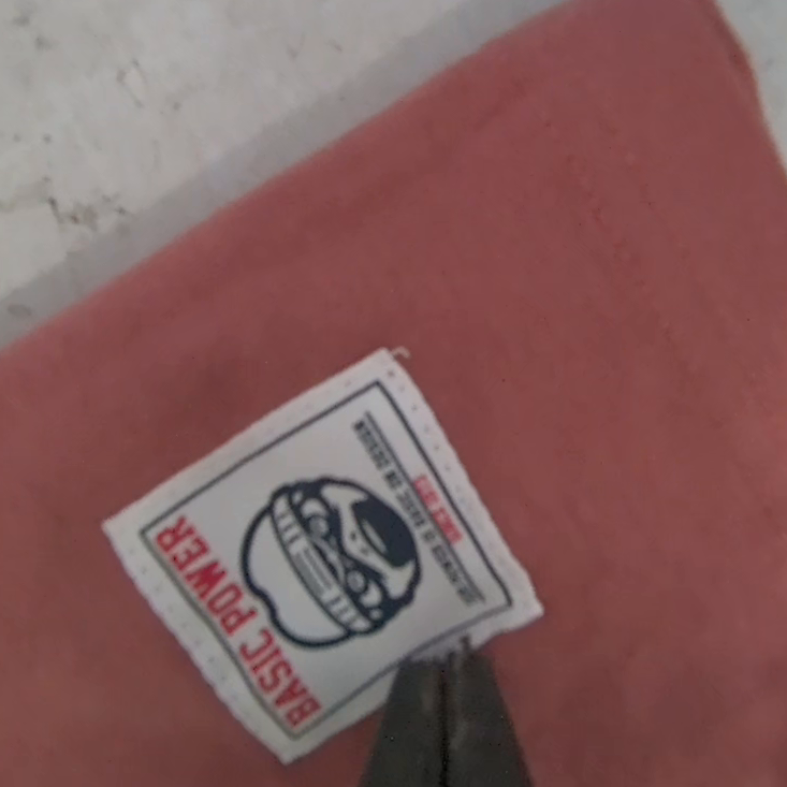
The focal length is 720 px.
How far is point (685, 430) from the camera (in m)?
0.093
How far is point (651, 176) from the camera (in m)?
0.093
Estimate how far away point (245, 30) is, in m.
0.101
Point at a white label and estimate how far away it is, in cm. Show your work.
Position in the image: (317, 557)
Edges: (183, 644), (467, 478)
Size in pixels = √((467 - 183)² + (644 - 478)²) = 329 px
Actual size ≈ 4.1 cm
Distance from the camera = focal length · actual size / size in pixels = 720 · 4.1 / 329 = 9.0 cm
